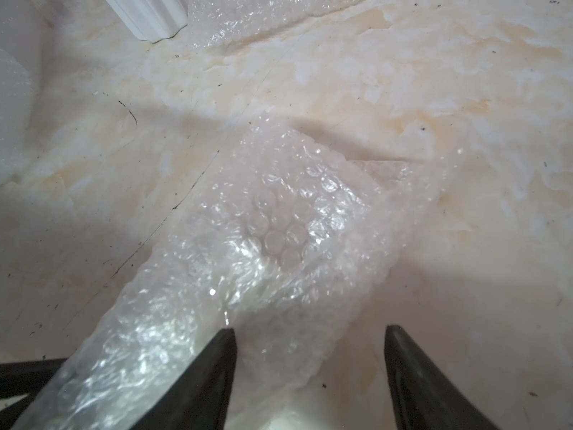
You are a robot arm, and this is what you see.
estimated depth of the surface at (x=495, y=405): 106 mm
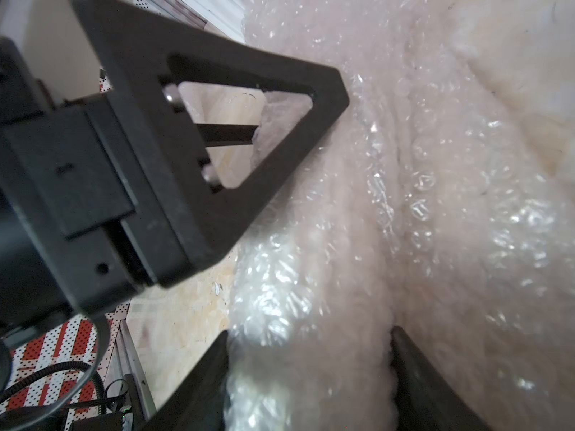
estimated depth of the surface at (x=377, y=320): 77 mm
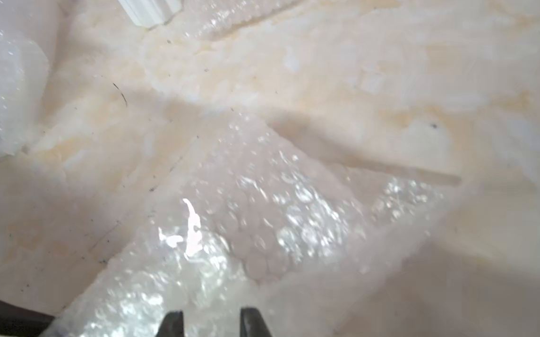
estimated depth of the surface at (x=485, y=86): 211 mm
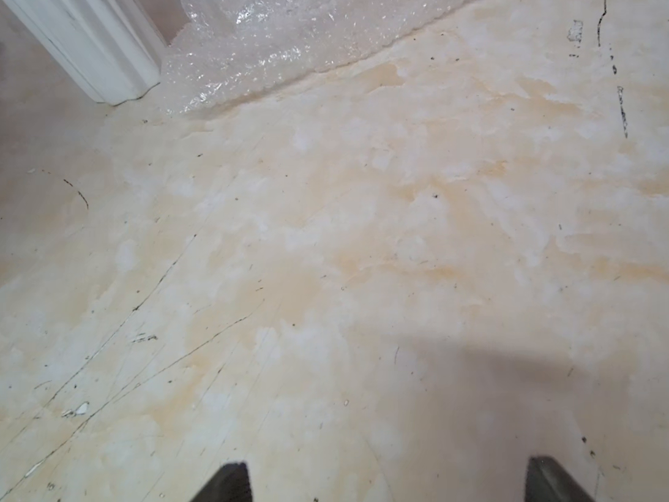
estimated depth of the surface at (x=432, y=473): 175 mm
